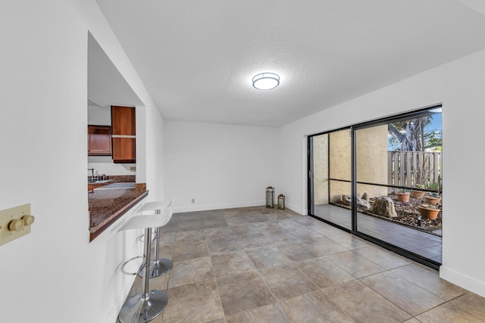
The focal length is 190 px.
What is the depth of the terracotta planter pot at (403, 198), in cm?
316.2
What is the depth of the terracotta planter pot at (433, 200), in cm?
269.9
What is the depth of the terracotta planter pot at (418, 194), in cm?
287.5
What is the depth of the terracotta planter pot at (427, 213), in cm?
289.6
